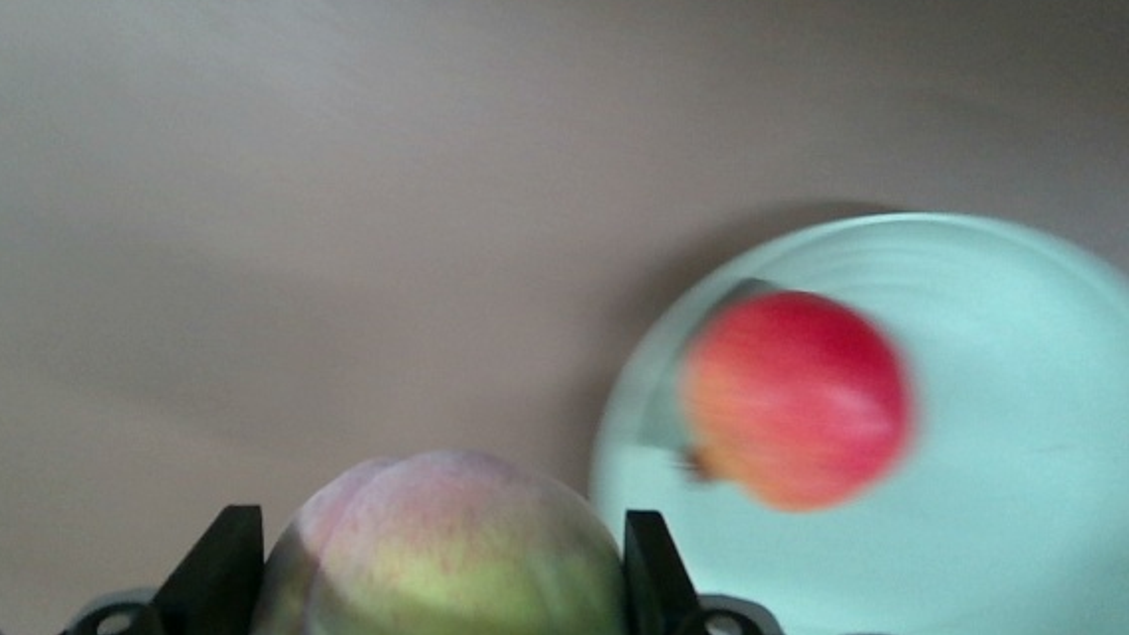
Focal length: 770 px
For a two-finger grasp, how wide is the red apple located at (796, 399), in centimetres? 8.0cm
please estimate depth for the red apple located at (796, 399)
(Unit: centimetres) 25.9cm
